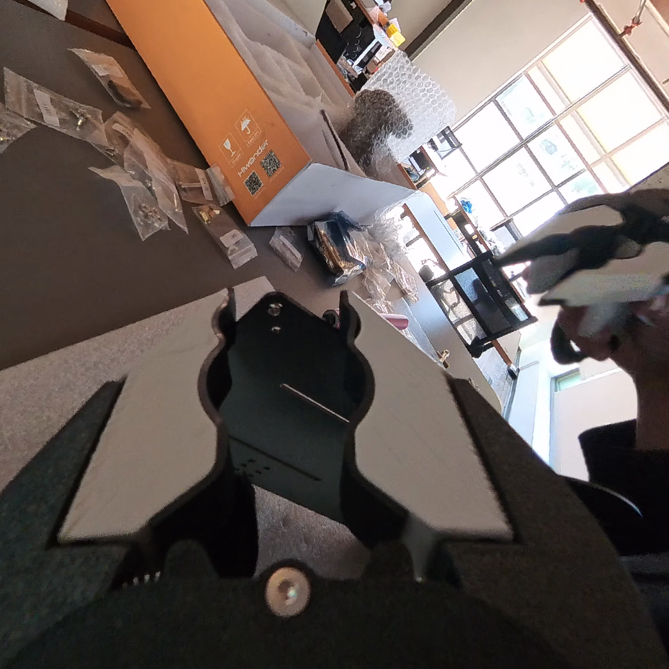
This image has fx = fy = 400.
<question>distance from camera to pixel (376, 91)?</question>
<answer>57.1 cm</answer>
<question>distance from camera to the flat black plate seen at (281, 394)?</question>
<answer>15.5 cm</answer>
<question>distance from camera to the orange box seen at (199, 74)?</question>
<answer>34.8 cm</answer>
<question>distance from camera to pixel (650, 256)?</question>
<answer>25.3 cm</answer>
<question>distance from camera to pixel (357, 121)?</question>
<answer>56.5 cm</answer>
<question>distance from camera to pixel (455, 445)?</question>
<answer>8.0 cm</answer>
